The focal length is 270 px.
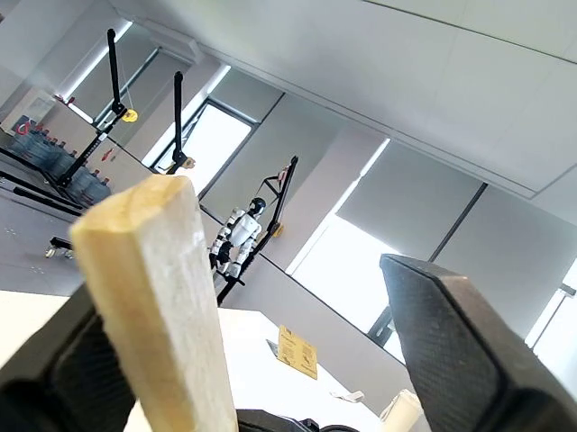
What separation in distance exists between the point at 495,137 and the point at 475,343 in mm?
2201

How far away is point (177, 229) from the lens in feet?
0.201

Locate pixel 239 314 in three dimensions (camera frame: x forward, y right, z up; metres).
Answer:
(1.095, -0.195, -0.317)

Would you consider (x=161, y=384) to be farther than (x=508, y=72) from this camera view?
No

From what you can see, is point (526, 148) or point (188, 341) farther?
point (526, 148)

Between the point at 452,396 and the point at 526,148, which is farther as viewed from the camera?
the point at 526,148

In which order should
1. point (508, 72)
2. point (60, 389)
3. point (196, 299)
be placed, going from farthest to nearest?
point (508, 72) → point (196, 299) → point (60, 389)

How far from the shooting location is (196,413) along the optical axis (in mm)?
65

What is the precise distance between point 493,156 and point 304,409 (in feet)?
6.641

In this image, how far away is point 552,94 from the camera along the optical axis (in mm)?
1303

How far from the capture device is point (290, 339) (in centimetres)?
102.2

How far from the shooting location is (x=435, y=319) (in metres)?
0.067

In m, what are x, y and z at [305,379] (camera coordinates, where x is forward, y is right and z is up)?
(0.935, 0.058, -0.491)

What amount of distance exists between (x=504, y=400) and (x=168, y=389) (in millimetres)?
62

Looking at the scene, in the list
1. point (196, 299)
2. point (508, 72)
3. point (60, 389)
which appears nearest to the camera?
point (60, 389)

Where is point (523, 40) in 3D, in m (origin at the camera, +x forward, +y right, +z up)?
(1.205, 1.054, 0.878)

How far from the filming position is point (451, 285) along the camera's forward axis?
2.59 inches

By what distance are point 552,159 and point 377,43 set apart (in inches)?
49.33

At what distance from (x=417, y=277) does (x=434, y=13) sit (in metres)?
1.858

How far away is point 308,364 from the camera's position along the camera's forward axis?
3.336ft

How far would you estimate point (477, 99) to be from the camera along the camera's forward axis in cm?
160.1

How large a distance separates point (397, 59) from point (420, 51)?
16.9 cm

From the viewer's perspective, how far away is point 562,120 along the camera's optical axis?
1370mm
